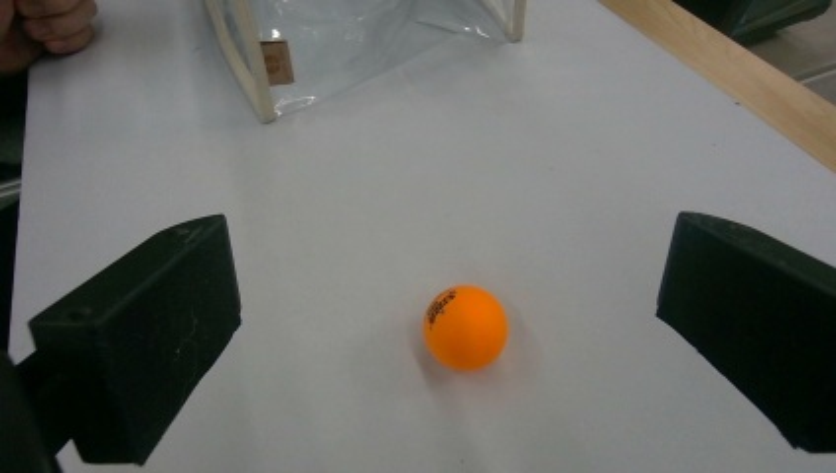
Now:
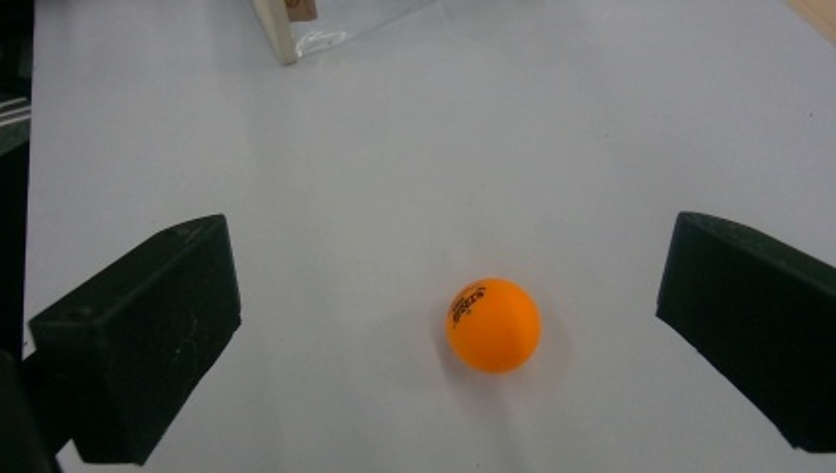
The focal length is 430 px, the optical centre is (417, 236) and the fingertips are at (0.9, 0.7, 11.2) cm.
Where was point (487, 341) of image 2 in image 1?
[461, 337]
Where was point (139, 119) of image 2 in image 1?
[127, 173]
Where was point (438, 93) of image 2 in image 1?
[404, 141]
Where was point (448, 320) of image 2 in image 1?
[424, 323]
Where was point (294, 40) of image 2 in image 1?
[274, 101]
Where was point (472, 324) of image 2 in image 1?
[446, 322]
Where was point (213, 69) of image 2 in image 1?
[198, 129]
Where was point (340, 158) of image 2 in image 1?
[318, 198]
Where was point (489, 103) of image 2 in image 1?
[449, 147]
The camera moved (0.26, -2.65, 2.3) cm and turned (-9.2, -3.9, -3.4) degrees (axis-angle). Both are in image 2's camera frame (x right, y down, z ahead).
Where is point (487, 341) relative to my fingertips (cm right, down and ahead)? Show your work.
In image 1: (461, 337)
Lens distortion: small
Without the rotation = (461, 337) rotated by (9.2, 3.9, 3.4) degrees = (485, 270)
Disparity in y = 270 - 341 = -71 px
Pixels from centre = 270 - 236 = 34 px
Depth = (focal length * move down - pixels from centre * move ahead) / disparity = (430 * (-2.65) - 34 * 2.3) / (-71) = (-1139.5 - 78.2) / (-71) = -1217.7 / (-71) = 17.2 cm
Right of the camera = (x - centre x) * depth / focal length = (487 - 417) * 17.2 / 430 = 2.8 cm
Down from the camera = (y - centre y) * depth / focal length = (341 - 236) * 17.2 / 430 = 4.2 cm
From the fingertips = (right, down, depth) - fingertips = (2.8, 4.2, 17.2) - (0.9, 0.7, 11.2) = (1.9, 3.5, 6.0) cm
Between the fingers? no
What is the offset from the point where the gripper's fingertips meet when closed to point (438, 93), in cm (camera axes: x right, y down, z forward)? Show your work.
In image 1: (404, 141)
Lens distortion: small
Without the rotation = (404, 141) rotated by (9.2, 3.9, 3.4) degrees = (441, 65)
Disparity in y = 65 - 93 = -28 px
Pixels from centre = 65 - 236 = -171 px
Depth = (focal length * move down - pixels from centre * move ahead) / disparity = (430 * (-2.65) - (-171) * 2.3) / (-28) = (-1139.5 - (-393.3)) / (-28) = -746.2 / (-28) = 26.7 cm
Right of the camera = (x - centre x) * depth / focal length = (438 - 417) * 26.7 / 430 = 1.3 cm
Down from the camera = (y - centre y) * depth / focal length = (93 - 236) * 26.7 / 430 = -8.9 cm
From the fingertips = (right, down, depth) - fingertips = (1.3, -8.9, 26.7) - (0.9, 0.7, 11.2) = (0.4, -9.6, 15.5) cm
Between the fingers? no
